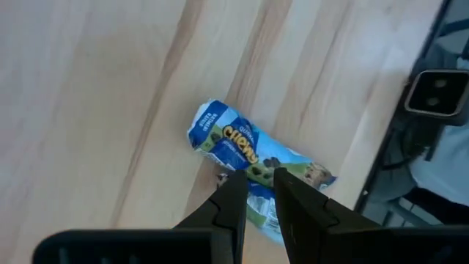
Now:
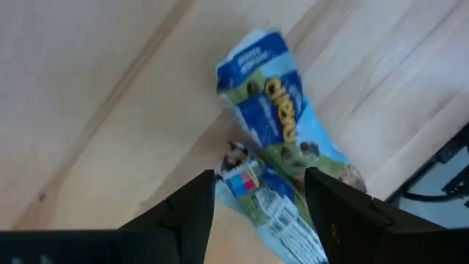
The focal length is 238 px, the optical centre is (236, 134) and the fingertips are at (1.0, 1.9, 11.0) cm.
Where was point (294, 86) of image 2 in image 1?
[241, 127]
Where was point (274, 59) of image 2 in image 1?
[222, 114]
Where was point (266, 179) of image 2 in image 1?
[250, 190]
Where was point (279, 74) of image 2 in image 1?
[229, 123]
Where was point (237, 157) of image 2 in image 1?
[224, 182]
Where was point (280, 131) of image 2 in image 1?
[245, 158]
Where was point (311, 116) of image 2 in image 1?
[267, 138]
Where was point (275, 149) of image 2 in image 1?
[247, 171]
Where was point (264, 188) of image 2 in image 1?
[251, 196]
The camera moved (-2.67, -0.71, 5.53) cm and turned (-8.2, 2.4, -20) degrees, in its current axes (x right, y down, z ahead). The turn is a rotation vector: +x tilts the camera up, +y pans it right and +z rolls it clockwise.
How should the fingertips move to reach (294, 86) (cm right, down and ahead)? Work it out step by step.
Match in image 1: (241, 127)
Lens distortion: small
Corrected for the turn = (241, 127) rotated by (8.2, -2.4, 20) degrees = (239, 94)
Shift in x = 239 - 294 = -55 px
Pixels from centre = 239 - 236 = 3 px
Depth = (focal length * move right - pixels from centre * move ahead) / shift = (238 * (-2.67) - 3 * 5.53) / (-55) = (-635.46 - 16.59) / (-55) = -652.05 / (-55) = 11.9 cm
Right of the camera = (x - centre x) * depth / focal length = (294 - 236) * 11.9 / 238 = 2.9 cm
Down from the camera = (y - centre y) * depth / focal length = (86 - 134) * 11.9 / 238 = -2.4 cm
From the fingertips = (right, down, depth) - fingertips = (2.9, -2.4, 11.9) - (1.0, 1.9, 11.0) = (1.9, -4.3, 0.9) cm
Between the fingers? no
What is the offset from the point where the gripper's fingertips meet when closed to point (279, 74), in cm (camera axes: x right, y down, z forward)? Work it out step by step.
Match in image 1: (229, 123)
Lens distortion: small
Corrected for the turn = (229, 123) rotated by (8.2, -2.4, 20) degrees = (229, 86)
Shift in x = 229 - 279 = -50 px
Pixels from centre = 229 - 236 = -7 px
Depth = (focal length * move right - pixels from centre * move ahead) / shift = (238 * (-2.67) - (-7) * 5.53) / (-50) = (-635.46 - (-38.71)) / (-50) = -596.75 / (-50) = 11.9 cm
Right of the camera = (x - centre x) * depth / focal length = (279 - 236) * 11.9 / 238 = 2.1 cm
Down from the camera = (y - centre y) * depth / focal length = (74 - 134) * 11.9 / 238 = -3.0 cm
From the fingertips = (right, down, depth) - fingertips = (2.1, -3.0, 11.9) - (1.0, 1.9, 11.0) = (1.1, -4.9, 0.9) cm
Between the fingers? no
